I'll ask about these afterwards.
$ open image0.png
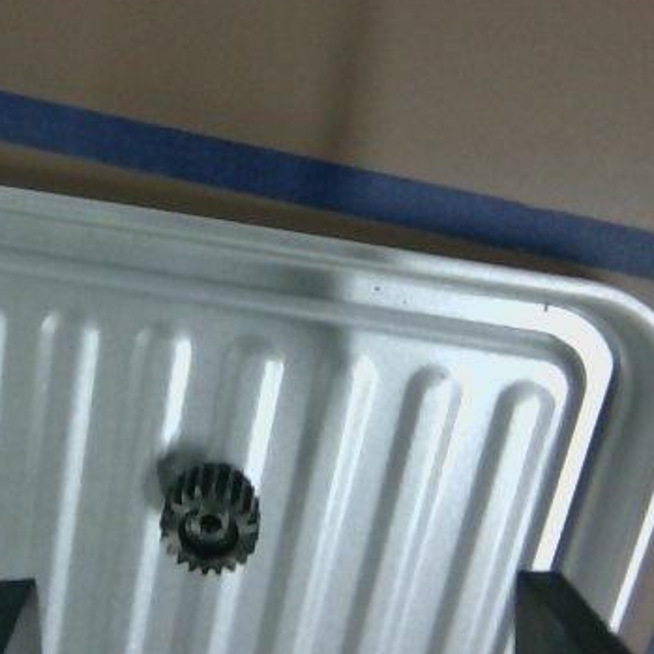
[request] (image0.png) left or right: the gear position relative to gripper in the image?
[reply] Left.
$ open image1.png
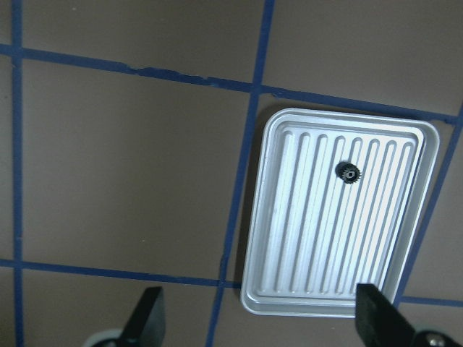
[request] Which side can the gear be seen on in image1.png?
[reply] Right.
